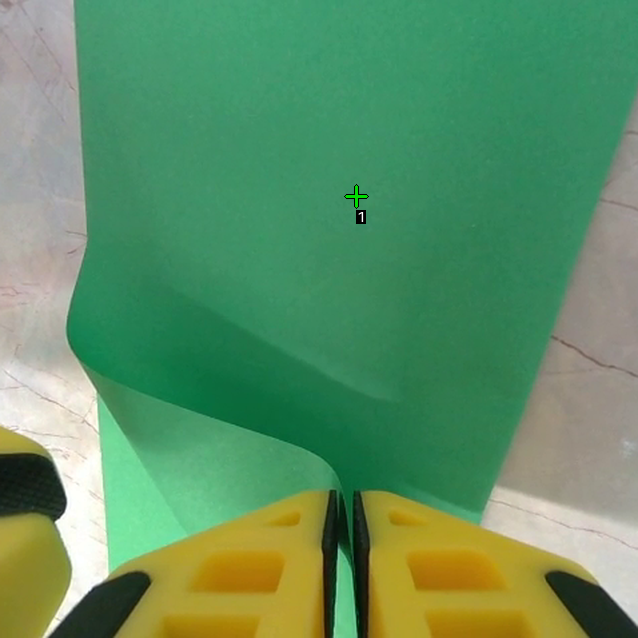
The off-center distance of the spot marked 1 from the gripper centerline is 0.2 cm right.
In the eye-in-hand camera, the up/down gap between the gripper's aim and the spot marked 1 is 5.2 cm up.
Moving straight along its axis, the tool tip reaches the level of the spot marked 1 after 2.1 cm.
